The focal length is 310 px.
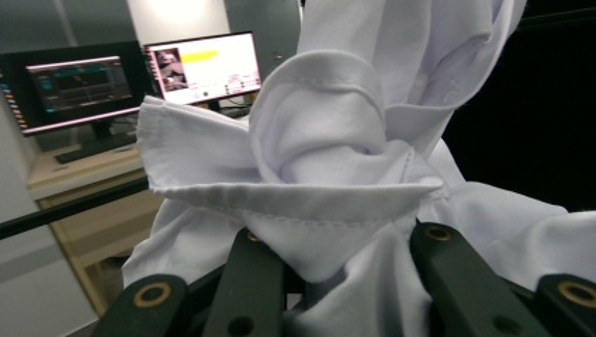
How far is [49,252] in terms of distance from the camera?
1166 mm

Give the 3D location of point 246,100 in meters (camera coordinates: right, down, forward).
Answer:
(-0.329, -0.437, 1.948)

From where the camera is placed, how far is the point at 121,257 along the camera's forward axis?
1724 mm

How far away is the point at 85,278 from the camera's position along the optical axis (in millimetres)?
1255

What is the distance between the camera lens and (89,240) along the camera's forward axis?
1261 mm

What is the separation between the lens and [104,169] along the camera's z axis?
3.921ft

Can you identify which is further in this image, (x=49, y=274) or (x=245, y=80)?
(x=245, y=80)

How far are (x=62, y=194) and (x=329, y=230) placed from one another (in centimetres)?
140.7

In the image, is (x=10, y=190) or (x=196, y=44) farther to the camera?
(x=196, y=44)

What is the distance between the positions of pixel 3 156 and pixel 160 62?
2.612ft

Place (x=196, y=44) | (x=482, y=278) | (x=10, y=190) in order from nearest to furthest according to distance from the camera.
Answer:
(x=482, y=278)
(x=10, y=190)
(x=196, y=44)

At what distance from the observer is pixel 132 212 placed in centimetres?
134.6

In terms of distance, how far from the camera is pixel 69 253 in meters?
1.206

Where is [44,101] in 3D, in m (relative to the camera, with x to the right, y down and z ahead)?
(-1.218, -0.322, 1.451)

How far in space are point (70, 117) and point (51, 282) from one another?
2.636ft

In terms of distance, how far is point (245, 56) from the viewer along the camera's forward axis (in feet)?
5.895

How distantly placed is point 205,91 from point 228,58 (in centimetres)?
23.5

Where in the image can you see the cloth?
[331,169]
